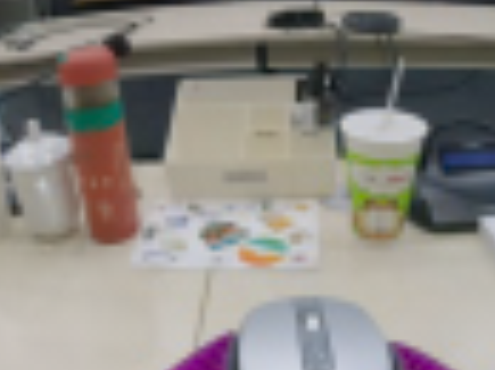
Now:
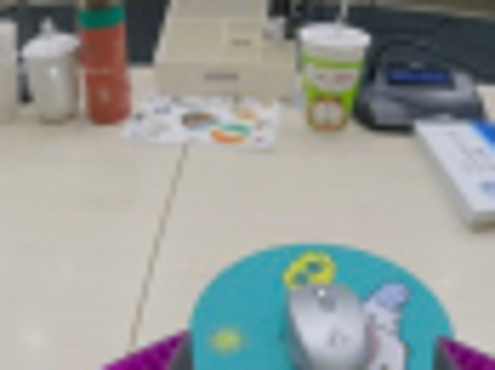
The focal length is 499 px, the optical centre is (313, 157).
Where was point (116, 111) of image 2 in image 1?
[121, 228]
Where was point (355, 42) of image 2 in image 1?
[410, 133]
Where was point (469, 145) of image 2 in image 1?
out of view
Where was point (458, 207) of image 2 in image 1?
out of view
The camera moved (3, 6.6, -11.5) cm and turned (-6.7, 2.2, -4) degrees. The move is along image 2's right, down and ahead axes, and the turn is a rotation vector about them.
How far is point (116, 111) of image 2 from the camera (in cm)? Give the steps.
In image 1: (121, 228)
Lens distortion: too large to triangulate
Depth by eye ≈ 65.9 cm
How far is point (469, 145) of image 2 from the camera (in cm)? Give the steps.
In image 1: out of view, so can't triangulate
Depth by eye ≈ 64.4 cm
